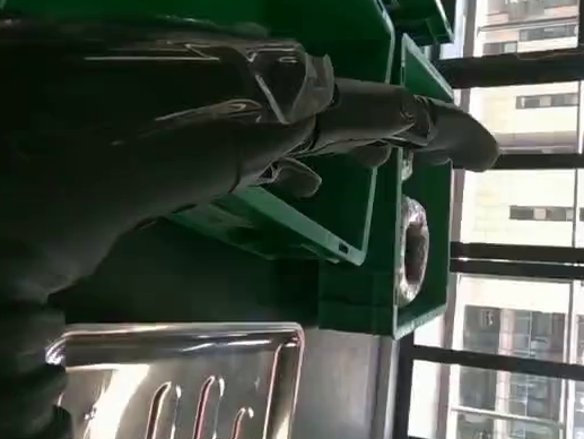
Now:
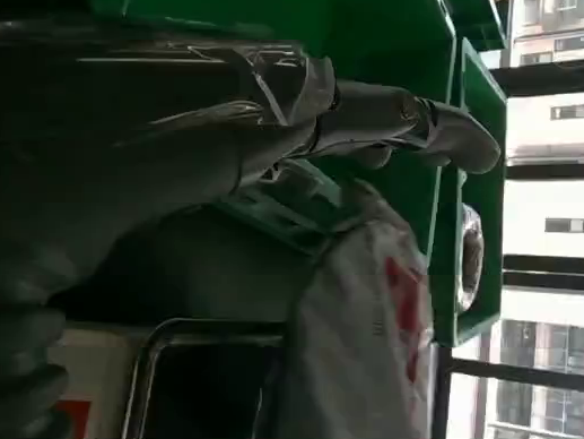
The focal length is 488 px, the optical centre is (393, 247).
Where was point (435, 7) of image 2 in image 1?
[372, 4]
